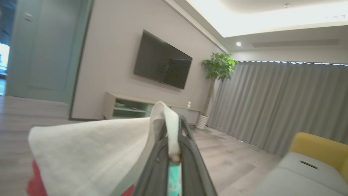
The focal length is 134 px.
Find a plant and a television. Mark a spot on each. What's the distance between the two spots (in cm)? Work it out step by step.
Plant: pixel (218, 68), depth ≈ 322.4 cm
Television: pixel (161, 64), depth ≈ 247.5 cm
Difference across the image ≈ 130.9 cm
Depth difference = 322.4 − 247.5 = 74.9 cm
Total distance = √(difference across the image² + depth difference²) = √(130.9² + 74.9²) = 150.8 cm
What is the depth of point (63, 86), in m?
2.30
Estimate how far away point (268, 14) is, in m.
2.08
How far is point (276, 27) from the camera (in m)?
2.34
